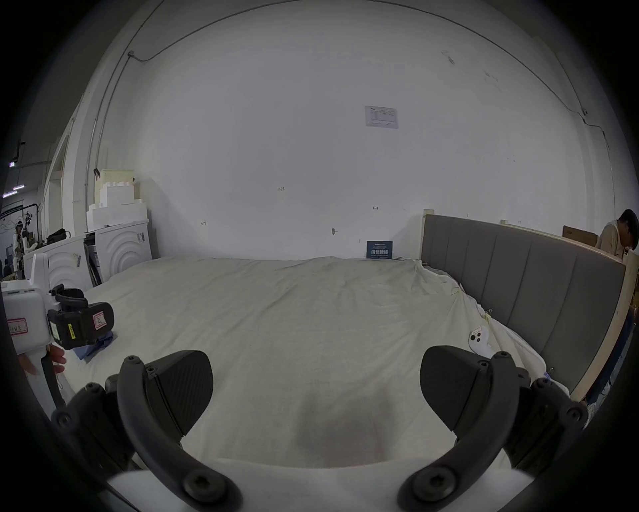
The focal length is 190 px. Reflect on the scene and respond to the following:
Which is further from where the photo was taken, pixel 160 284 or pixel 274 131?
pixel 274 131

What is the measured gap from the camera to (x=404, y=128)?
1.003 meters

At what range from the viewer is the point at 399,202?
113.9 cm

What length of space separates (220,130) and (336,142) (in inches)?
34.54

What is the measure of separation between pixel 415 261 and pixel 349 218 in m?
0.494

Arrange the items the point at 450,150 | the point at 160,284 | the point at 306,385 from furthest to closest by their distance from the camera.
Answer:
1. the point at 450,150
2. the point at 160,284
3. the point at 306,385

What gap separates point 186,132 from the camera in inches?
42.63

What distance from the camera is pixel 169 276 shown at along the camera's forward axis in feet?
2.753

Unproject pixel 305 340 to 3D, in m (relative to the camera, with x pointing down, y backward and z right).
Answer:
(0.218, -0.461, -0.038)

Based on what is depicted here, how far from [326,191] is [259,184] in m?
0.456

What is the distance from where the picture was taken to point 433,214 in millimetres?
1051

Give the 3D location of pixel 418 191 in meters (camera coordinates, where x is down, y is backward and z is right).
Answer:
(-0.434, -1.107, 0.660)

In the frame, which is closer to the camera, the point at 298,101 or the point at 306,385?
the point at 306,385

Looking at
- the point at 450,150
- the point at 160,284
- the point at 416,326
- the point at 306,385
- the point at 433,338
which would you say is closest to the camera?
the point at 306,385

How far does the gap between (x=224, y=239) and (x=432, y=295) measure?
1.345m

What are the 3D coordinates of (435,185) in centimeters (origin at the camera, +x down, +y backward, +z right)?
(-48.9, -108.2, 79.4)

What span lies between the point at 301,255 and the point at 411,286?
0.762 m

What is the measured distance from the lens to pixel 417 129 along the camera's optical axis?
0.994 meters

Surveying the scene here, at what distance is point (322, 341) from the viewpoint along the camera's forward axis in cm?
45.7

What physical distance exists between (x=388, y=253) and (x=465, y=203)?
718mm

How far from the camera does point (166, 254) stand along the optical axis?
1374mm

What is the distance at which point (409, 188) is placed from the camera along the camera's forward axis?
1.109 m

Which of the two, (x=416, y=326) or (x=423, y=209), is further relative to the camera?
(x=423, y=209)
